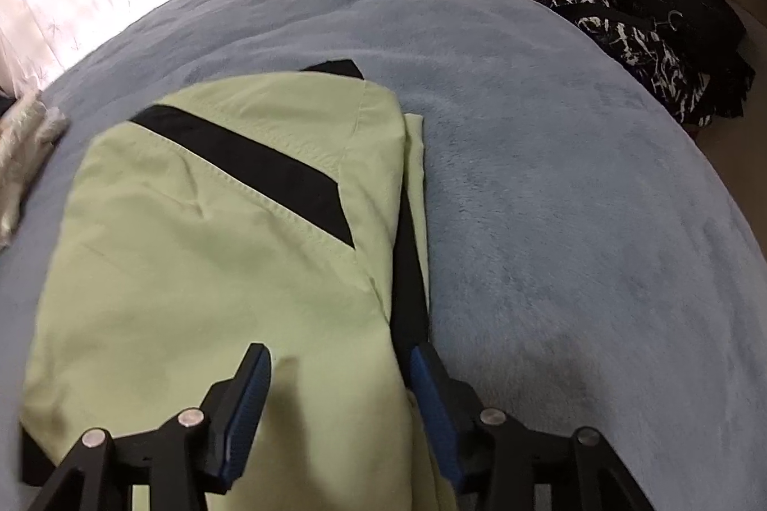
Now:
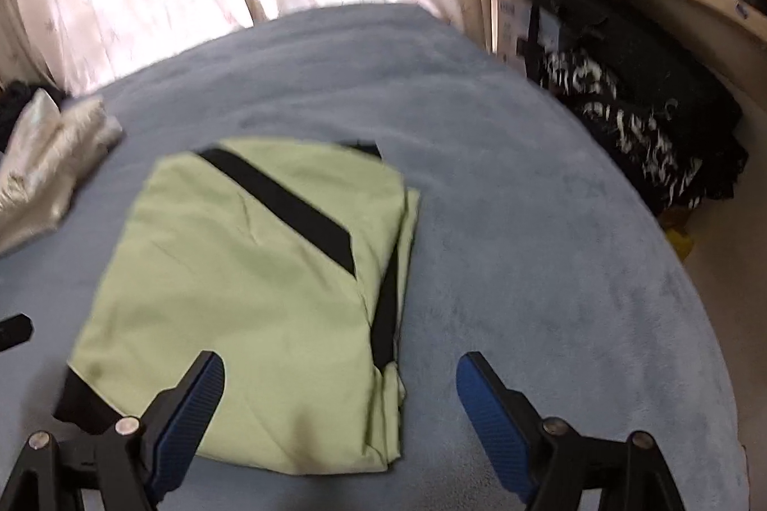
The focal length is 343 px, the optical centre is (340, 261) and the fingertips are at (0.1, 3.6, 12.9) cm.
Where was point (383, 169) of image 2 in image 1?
[367, 86]
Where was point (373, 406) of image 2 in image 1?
[411, 456]
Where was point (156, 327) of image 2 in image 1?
[93, 360]
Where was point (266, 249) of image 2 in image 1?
[220, 224]
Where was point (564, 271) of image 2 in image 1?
[634, 205]
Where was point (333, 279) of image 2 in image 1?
[320, 253]
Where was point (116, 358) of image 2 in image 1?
[59, 406]
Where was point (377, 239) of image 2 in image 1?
[376, 186]
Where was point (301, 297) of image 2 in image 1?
[277, 288]
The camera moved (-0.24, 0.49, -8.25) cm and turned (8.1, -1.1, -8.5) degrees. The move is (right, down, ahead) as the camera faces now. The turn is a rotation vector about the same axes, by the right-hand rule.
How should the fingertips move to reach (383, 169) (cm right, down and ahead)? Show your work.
Match in image 1: (367, 86)
Lens distortion: too large to triangulate
Depth ≈ 29.8 cm
Right of the camera ≈ 3.8 cm
Down from the camera ≈ -8.3 cm
Offset = (right, down, depth) − fingertips = (3.8, -8.3, 29.8) − (0.1, 3.6, 12.9) = (3.7, -11.9, 16.9) cm
If I closed now, would that point be between the fingertips? no
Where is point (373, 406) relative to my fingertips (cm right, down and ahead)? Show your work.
Match in image 1: (411, 456)
Lens distortion: too large to triangulate
Depth ≈ 17.3 cm
Right of the camera ≈ 1.7 cm
Down from the camera ≈ 7.8 cm
Offset = (right, down, depth) − fingertips = (1.7, 7.8, 17.3) − (0.1, 3.6, 12.9) = (1.6, 4.2, 4.4) cm
If I closed now, would that point be between the fingertips? no
